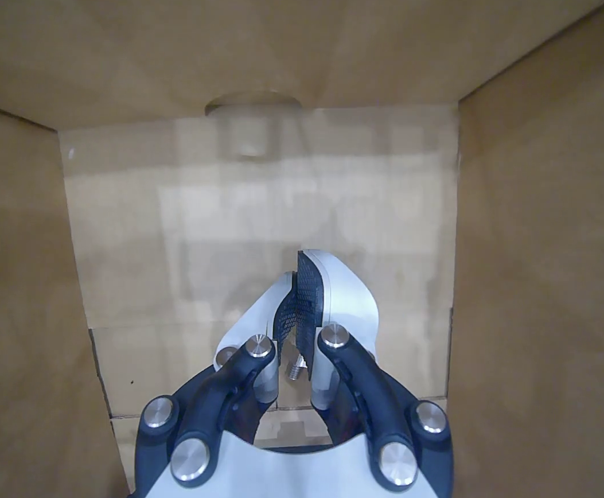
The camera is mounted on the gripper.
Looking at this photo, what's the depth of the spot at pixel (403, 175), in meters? about 0.16 m
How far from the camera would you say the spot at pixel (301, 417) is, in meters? about 0.18 m
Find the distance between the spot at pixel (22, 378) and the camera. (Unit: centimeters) about 12 cm
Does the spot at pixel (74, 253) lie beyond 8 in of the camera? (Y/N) N
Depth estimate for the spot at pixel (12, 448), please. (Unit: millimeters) about 108 mm
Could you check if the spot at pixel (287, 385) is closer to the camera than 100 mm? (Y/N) N
